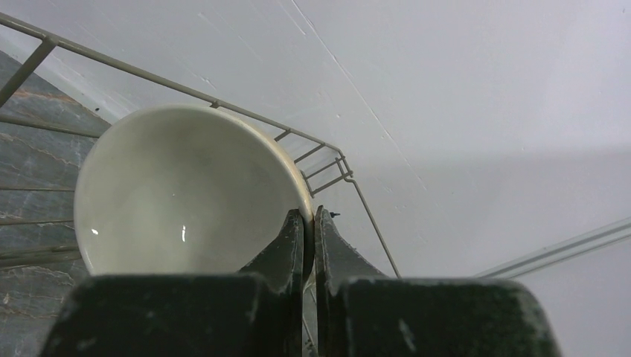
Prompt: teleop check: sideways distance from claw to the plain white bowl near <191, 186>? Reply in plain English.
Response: With respect to the gripper tips, the lateral displacement of the plain white bowl near <191, 186> is 6.6 centimeters to the left.

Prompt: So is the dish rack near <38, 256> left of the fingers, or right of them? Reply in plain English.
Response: For alignment with the dish rack near <38, 256>, the direction of travel is left.

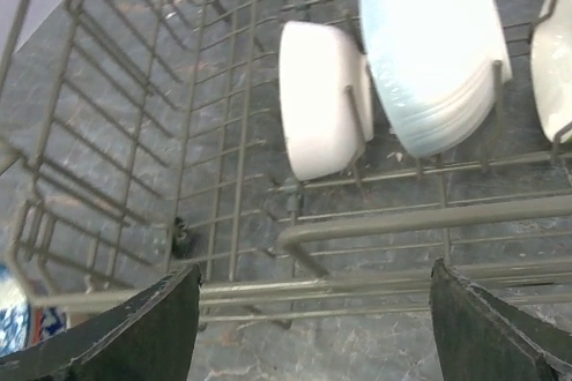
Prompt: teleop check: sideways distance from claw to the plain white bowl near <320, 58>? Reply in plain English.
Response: With respect to the gripper tips, the lateral displacement of the plain white bowl near <320, 58> is 0.2 centimeters to the right.

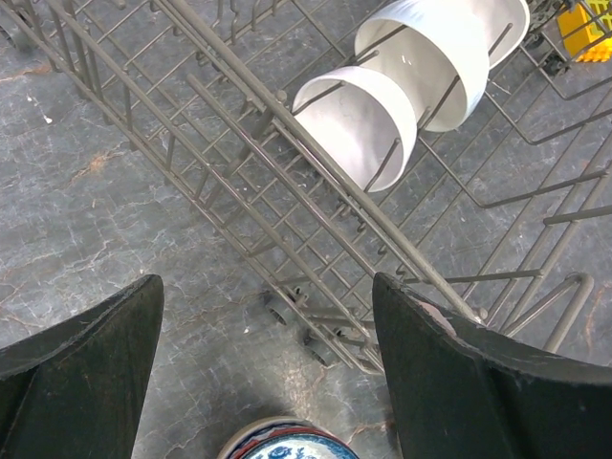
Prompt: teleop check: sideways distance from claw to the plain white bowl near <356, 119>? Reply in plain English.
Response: With respect to the gripper tips, the lateral displacement of the plain white bowl near <356, 119> is 7.9 centimeters to the right.

